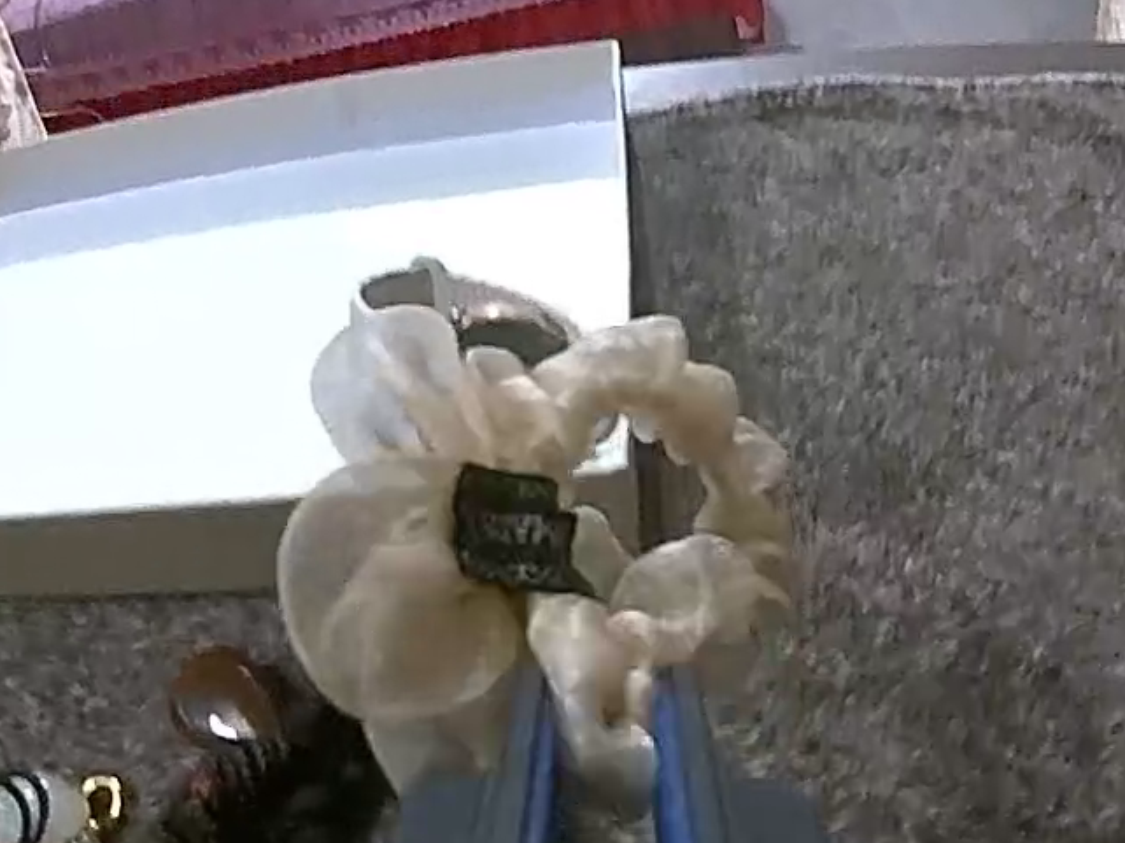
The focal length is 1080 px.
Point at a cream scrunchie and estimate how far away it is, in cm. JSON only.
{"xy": [405, 644], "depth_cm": 12.6}
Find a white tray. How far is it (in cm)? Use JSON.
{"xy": [84, 335], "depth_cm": 36.0}
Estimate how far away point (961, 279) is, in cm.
32.0
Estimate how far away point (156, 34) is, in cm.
208.6
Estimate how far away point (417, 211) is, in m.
0.391
